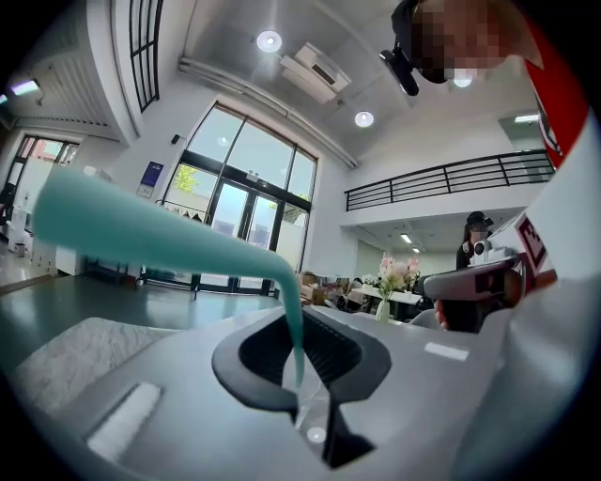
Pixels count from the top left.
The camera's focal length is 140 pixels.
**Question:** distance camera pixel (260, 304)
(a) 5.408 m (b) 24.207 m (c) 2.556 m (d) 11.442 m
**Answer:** c

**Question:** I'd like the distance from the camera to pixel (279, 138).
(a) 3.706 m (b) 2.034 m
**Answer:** a

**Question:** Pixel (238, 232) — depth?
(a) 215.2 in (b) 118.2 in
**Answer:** b

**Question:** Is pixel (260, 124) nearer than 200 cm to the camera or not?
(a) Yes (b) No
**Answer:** b

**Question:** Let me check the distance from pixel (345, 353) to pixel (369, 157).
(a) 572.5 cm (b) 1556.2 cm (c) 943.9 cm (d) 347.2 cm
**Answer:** a

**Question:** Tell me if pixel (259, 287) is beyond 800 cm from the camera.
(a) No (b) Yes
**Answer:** a

